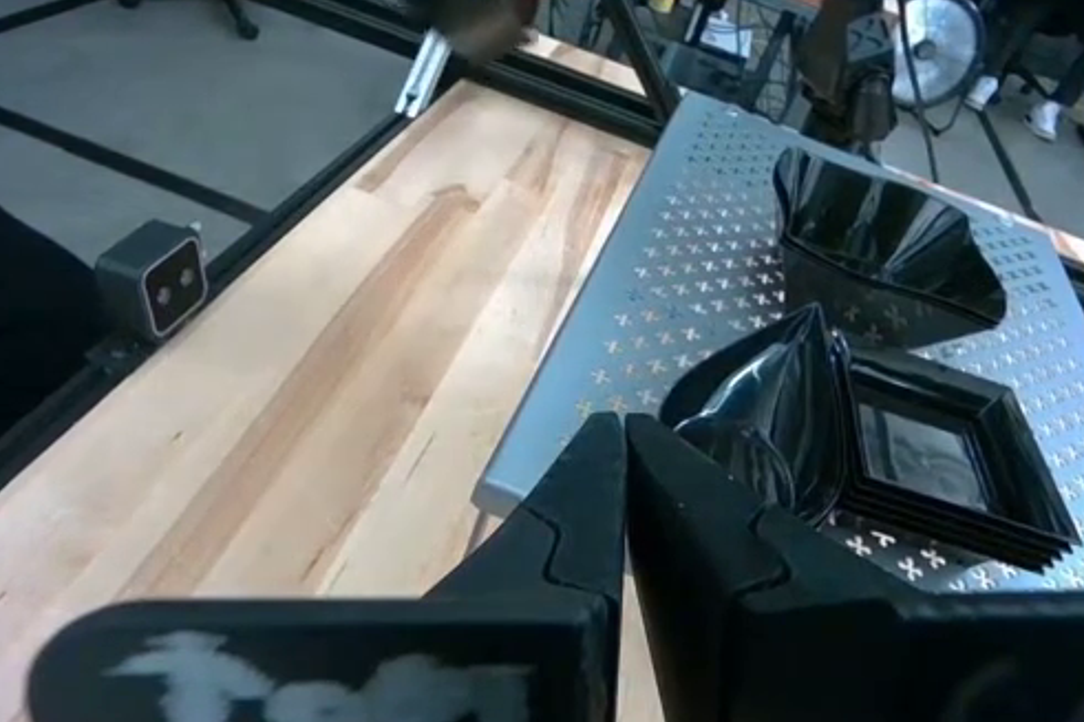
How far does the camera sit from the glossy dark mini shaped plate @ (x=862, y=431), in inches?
8.4
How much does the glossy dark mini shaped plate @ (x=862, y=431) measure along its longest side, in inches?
4.3
